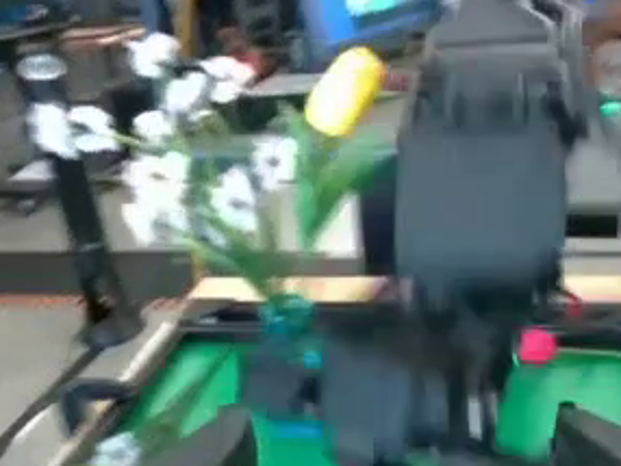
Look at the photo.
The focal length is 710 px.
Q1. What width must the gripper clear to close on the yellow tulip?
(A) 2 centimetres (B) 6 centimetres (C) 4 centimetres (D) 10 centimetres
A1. C

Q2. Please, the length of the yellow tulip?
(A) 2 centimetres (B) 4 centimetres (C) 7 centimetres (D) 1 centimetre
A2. C

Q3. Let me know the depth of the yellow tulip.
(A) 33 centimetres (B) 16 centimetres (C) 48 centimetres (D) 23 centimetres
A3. C

